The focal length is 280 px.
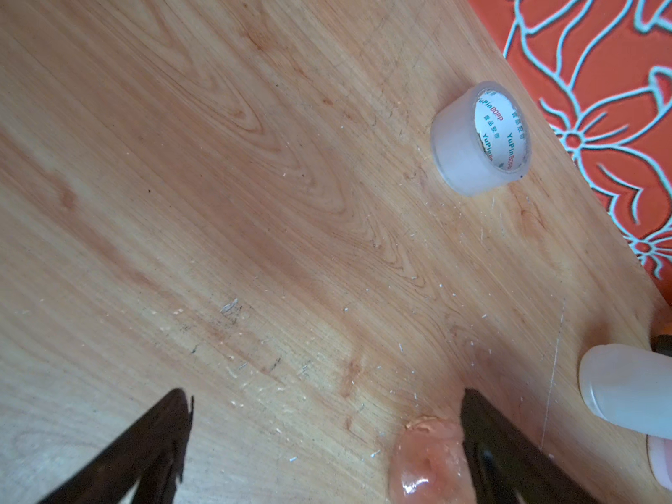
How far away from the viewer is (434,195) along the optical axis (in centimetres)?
28.1

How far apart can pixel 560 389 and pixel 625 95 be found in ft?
1.140

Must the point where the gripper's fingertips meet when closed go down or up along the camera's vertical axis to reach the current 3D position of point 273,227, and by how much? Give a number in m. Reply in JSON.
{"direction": "up", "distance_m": 0.065}

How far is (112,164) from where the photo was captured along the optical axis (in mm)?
164

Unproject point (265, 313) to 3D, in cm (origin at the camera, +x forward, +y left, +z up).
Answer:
(19.4, 4.8, -3.9)

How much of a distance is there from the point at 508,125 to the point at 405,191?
0.138 metres

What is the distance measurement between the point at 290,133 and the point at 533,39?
357 mm

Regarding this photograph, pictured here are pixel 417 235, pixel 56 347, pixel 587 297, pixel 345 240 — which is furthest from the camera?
pixel 587 297

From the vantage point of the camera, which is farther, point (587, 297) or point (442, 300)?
point (587, 297)

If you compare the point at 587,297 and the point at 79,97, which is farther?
the point at 587,297

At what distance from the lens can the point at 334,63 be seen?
24.7 centimetres

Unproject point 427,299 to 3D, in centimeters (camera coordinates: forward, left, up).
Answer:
(26.0, -8.3, -4.0)

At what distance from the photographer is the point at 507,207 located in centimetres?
33.2

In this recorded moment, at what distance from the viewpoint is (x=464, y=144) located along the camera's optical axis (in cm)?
26.0

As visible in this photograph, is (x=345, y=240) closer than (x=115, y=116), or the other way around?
(x=115, y=116)

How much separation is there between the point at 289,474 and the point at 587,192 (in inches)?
20.31

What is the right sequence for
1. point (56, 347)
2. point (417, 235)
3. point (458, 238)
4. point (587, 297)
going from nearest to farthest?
point (56, 347) → point (417, 235) → point (458, 238) → point (587, 297)

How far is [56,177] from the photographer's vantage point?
15.1cm

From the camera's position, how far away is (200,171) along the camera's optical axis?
186 mm

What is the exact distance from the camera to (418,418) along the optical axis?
23.9 centimetres

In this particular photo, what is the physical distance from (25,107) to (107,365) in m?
0.141

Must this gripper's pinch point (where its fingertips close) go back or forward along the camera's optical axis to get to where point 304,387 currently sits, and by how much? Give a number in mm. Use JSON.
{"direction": "forward", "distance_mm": 103}

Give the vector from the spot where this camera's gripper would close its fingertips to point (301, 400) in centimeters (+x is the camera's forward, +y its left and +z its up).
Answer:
(10.1, 2.1, -4.9)

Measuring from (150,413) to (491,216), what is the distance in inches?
13.24

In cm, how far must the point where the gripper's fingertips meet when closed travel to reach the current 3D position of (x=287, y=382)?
10.9

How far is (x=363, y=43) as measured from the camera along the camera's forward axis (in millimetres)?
266

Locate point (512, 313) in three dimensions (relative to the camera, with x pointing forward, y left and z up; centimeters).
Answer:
(31.1, -18.9, -6.2)
